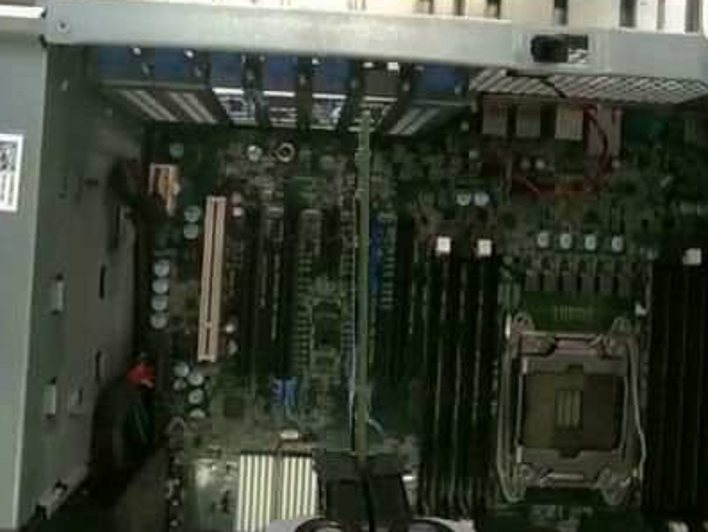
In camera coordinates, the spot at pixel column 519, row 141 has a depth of 15 inches.
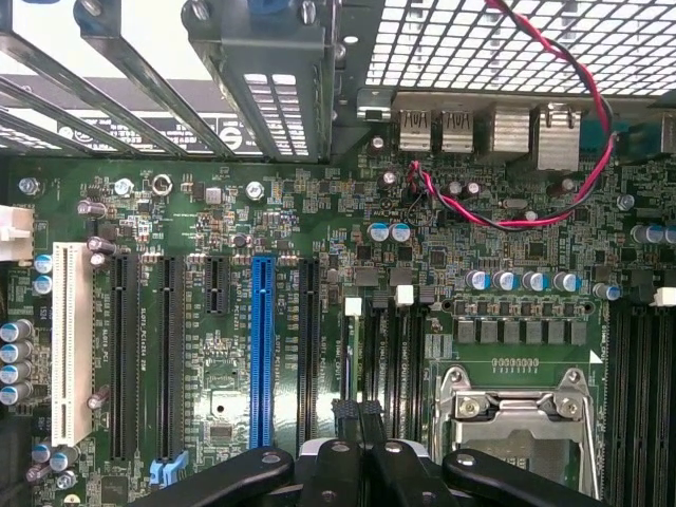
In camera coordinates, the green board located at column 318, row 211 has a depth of 7 inches.
